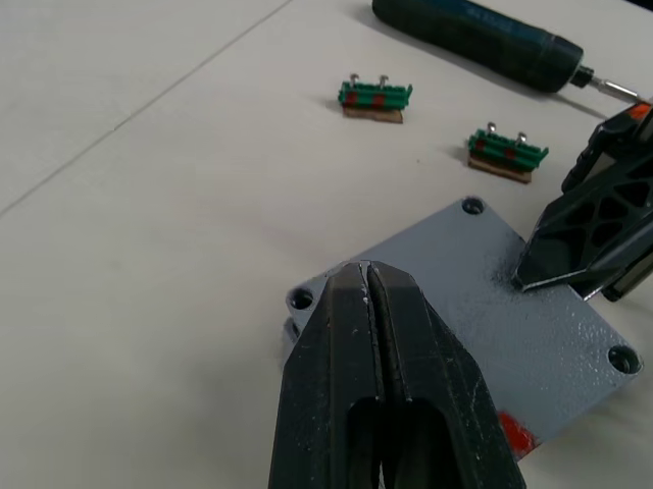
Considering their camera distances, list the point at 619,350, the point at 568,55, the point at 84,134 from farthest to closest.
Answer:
the point at 568,55
the point at 84,134
the point at 619,350

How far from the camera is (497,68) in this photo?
30.9cm

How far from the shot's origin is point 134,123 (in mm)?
220

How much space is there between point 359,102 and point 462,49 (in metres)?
0.12

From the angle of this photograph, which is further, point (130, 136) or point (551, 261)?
point (130, 136)

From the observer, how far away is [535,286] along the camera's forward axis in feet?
0.40

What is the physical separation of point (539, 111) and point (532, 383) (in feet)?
0.86

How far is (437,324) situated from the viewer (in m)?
0.07

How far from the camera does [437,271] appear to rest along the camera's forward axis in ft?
0.40

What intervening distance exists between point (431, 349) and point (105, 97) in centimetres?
24.0

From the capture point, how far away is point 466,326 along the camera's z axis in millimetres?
113

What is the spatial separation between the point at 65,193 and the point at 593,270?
217 millimetres

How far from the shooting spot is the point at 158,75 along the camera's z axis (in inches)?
9.69

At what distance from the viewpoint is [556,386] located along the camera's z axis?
105mm

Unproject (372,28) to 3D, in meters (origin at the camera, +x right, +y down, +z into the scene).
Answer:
(0.037, -0.173, 0.322)

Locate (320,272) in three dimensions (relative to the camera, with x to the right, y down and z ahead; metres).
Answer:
(-0.003, 0.014, 0.187)

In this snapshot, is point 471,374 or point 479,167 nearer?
point 471,374

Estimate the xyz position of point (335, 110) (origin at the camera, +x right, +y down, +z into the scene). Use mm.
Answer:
(5, -85, 258)

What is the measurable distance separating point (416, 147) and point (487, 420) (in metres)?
0.22

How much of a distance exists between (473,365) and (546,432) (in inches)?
2.21

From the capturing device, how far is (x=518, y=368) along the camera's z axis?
107 mm

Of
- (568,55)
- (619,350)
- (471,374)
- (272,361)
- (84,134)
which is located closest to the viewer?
(471,374)

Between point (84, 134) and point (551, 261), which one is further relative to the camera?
point (84, 134)
